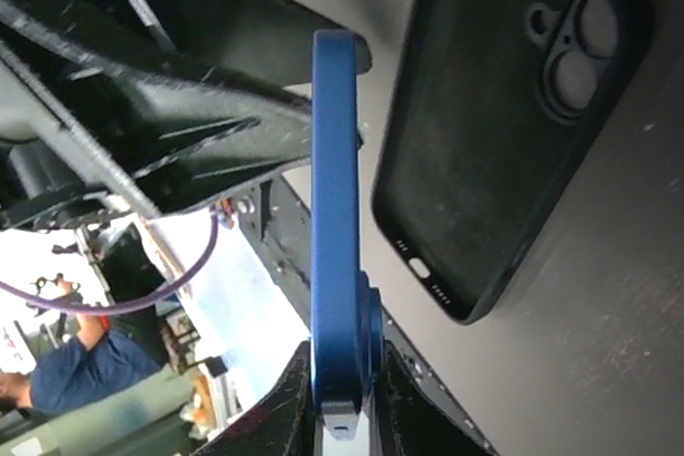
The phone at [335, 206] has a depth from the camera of 0.106 m.
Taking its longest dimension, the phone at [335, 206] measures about 0.082 m.
